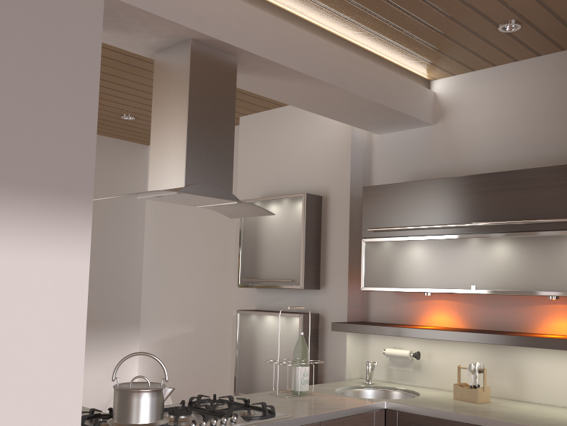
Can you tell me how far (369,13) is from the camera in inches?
115

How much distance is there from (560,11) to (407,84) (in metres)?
0.93

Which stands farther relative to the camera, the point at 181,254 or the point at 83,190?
the point at 181,254

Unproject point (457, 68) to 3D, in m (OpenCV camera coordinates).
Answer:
(0.97, -0.81, 3.58)

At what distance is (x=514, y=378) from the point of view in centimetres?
324

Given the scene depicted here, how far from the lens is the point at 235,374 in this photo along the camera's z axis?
4255mm

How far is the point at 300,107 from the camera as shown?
3483 mm

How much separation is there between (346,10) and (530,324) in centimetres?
181

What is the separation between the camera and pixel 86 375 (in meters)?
5.24

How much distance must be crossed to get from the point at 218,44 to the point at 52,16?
0.73m

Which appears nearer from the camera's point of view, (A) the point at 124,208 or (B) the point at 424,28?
(B) the point at 424,28

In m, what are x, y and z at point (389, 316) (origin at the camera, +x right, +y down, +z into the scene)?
(0.64, 0.62, 3.83)

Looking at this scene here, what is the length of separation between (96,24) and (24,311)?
976mm

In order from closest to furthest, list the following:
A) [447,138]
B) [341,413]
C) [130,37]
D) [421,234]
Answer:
1. [130,37]
2. [341,413]
3. [421,234]
4. [447,138]

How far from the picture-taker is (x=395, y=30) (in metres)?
3.10

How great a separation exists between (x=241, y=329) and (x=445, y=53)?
217 cm

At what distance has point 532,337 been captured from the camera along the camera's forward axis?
2.91 meters

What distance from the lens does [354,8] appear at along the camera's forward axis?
2874mm

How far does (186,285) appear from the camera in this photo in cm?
523

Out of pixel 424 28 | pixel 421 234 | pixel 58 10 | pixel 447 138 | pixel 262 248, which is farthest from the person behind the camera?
pixel 262 248

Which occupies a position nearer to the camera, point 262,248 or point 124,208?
point 262,248

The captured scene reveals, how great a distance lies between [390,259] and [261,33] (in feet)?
4.69

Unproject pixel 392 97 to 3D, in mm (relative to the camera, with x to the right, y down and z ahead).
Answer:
(587, -620, 3453)
